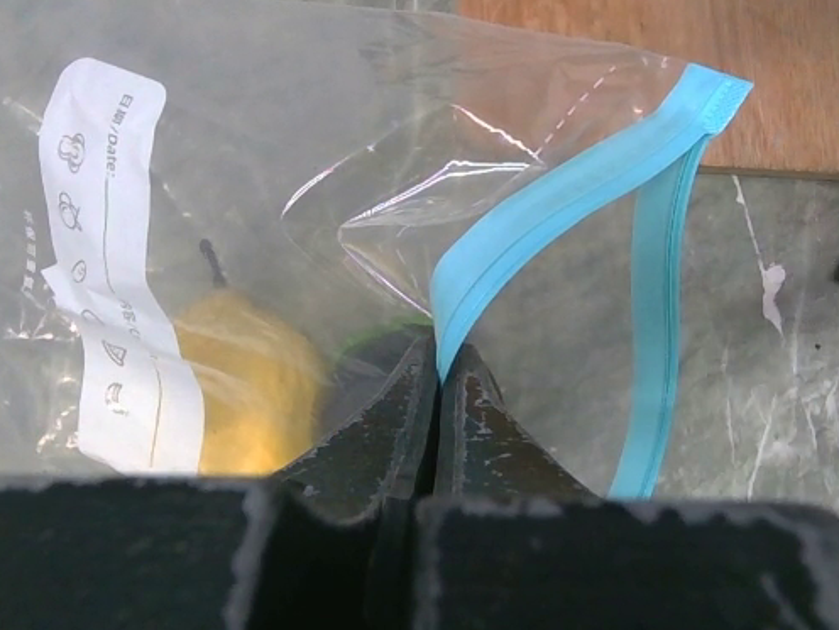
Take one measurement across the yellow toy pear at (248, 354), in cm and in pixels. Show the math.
Actual size ≈ 4.8 cm
Endpoints: (190, 365), (310, 344)
Apparent size = sqrt((310 - 190)^2 + (365 - 344)^2) = 122 px
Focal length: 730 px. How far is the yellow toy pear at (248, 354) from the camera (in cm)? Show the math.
Depth = focal length * actual size / apparent size = 730 * 4.8 / 122 = 28.7 cm
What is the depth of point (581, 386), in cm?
33.6
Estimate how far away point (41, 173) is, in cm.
30.9
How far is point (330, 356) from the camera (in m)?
0.317
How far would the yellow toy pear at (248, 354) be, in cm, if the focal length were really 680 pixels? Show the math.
Depth = focal length * actual size / apparent size = 680 * 4.8 / 122 = 26.8 cm
